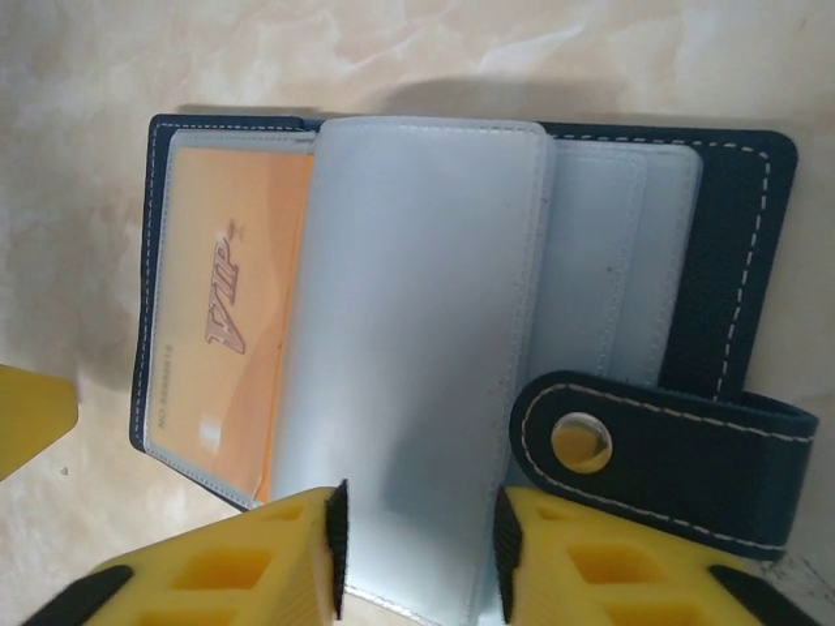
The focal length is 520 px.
Question: If one arm comes in from the left edge of the photo and another from the right, which arm is nearer to the orange-yellow plastic credit card at (228, 313), left or right?
Answer: left

Question: Tap the pale grey-blue leaf at (418, 327) on its side nearest the orange-yellow plastic credit card at (228, 313). Does it scoot left or right as the camera sees it?
Answer: right

Question: To find the card holder at (744, 261) in a copy of this photo flipped top-to-bottom, should you look on the left or right?
Answer: right

